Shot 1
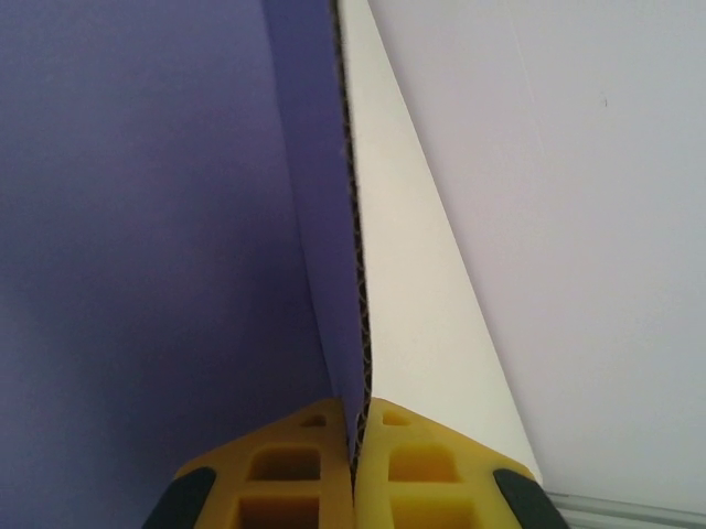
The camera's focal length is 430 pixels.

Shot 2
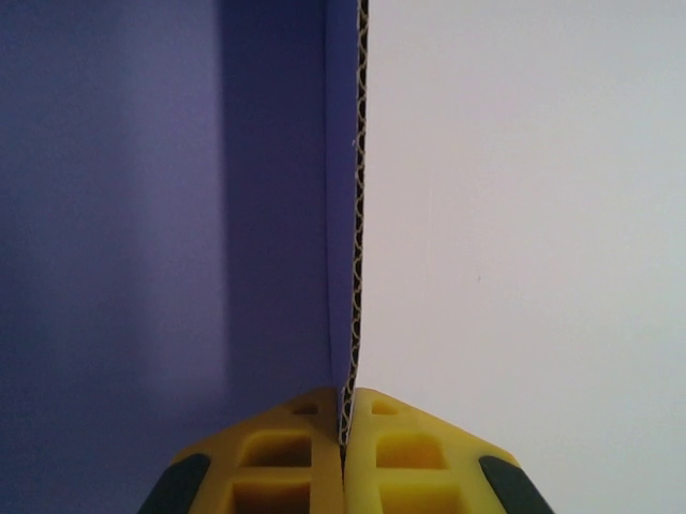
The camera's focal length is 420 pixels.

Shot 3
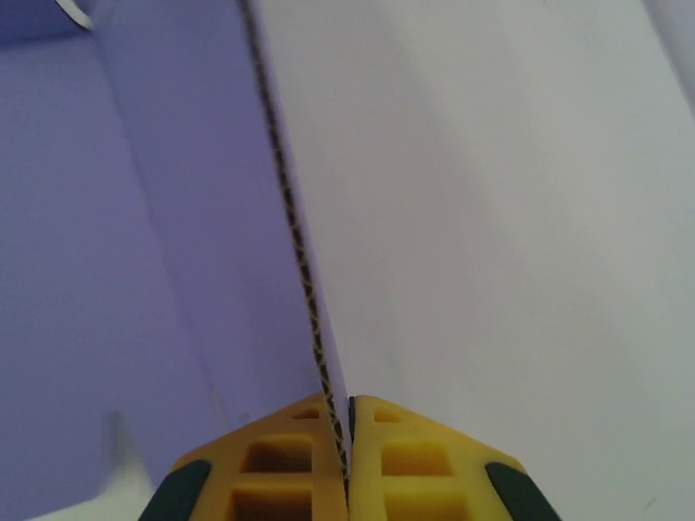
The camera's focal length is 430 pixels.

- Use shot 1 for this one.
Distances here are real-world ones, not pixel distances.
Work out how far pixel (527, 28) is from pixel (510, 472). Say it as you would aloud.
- forty centimetres
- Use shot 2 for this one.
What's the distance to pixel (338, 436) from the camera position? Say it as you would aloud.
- seven centimetres
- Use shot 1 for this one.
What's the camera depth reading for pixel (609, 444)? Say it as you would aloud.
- fifty-four centimetres
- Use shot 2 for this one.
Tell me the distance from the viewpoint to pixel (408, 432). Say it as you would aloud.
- seven centimetres
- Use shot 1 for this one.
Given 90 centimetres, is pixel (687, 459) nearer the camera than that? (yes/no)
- yes
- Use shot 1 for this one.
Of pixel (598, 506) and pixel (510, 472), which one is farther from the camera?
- pixel (598, 506)
